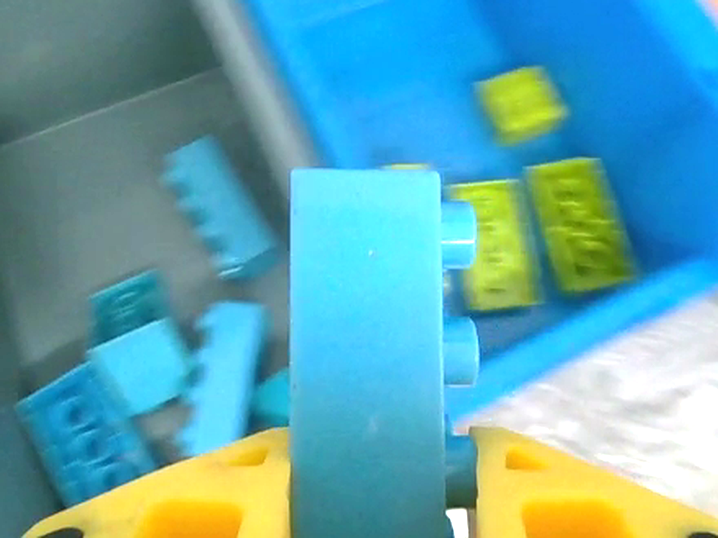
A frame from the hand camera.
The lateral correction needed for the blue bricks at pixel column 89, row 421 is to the left.
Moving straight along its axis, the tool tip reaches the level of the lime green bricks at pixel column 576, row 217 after 21 centimetres.
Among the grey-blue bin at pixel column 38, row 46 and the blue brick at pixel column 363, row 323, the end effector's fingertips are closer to the blue brick.
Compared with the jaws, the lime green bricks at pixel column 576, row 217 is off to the right.
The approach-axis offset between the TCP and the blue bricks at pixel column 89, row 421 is 13 centimetres.
